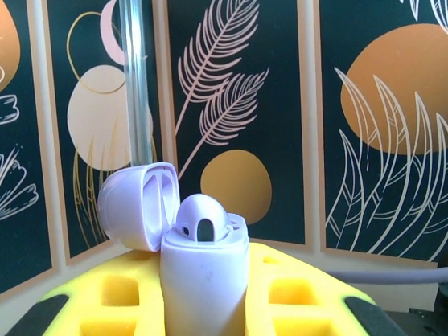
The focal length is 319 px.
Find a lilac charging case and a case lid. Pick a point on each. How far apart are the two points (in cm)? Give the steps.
Lilac charging case: pixel (204, 280), depth ~ 6.3 cm
Case lid: pixel (132, 205), depth ~ 7.1 cm
Offset across the image ~ 2.1 cm
Depth offset = 7.1 - 6.3 = 0.8 cm
Straight-line distance = sqrt(offset across the image**2 + depth offset**2) = sqrt(2.1**2 + 0.8**2) = 2.2 cm
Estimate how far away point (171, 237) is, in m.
0.070
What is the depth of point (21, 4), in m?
0.571
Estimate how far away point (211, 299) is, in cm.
6.4
